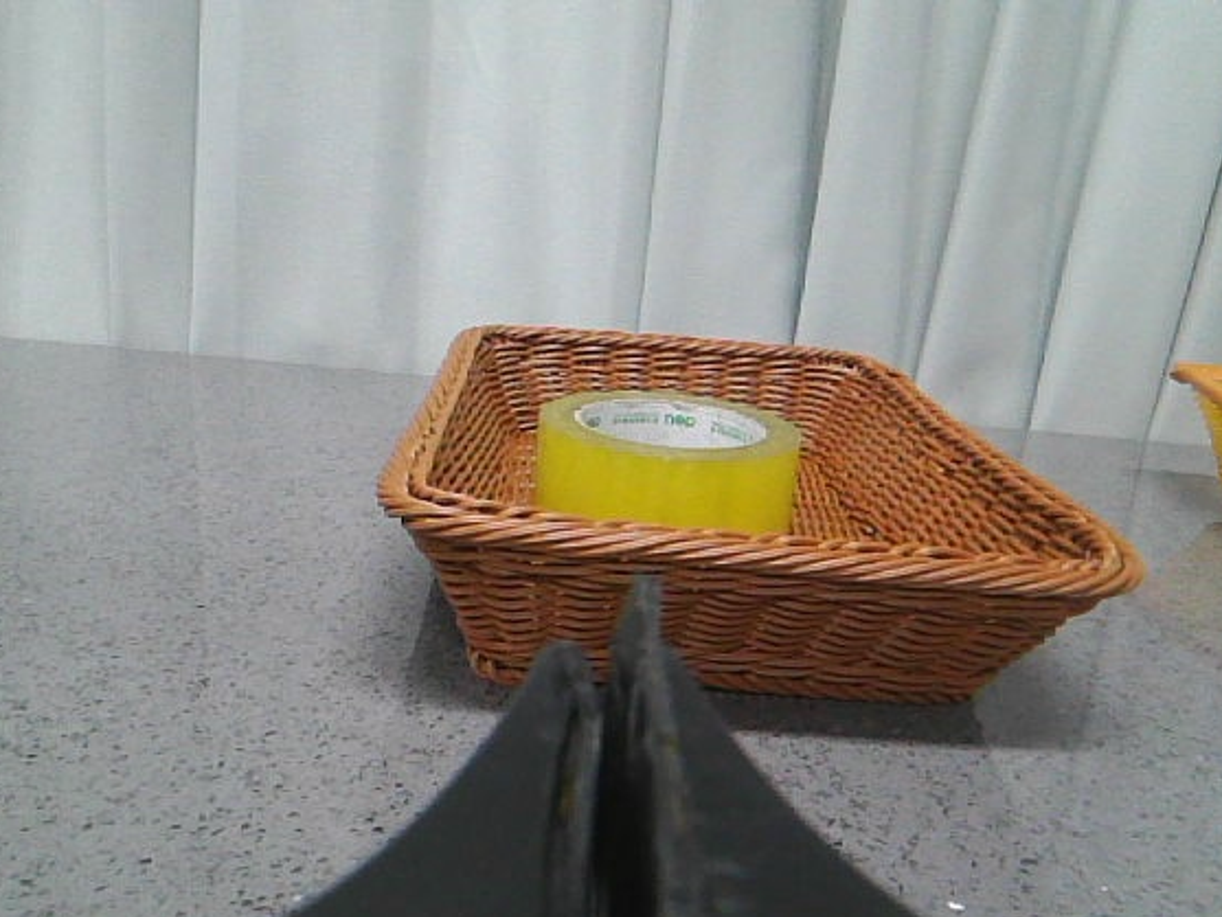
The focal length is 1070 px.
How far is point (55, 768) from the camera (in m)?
0.289
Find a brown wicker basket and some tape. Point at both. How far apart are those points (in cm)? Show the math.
Brown wicker basket: at (931, 560), depth ≈ 31.5 cm
Tape: at (672, 459), depth ≈ 40.2 cm
Difference in the image plane ≈ 7.8 cm
Depth difference = 40.2 - 31.5 = 8.7 cm
Distance = sqrt(difference in the image plane^2 + depth difference^2) = sqrt(7.8^2 + 8.7^2) = 11.7 cm
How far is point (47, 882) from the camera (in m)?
0.247
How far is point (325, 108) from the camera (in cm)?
72.6
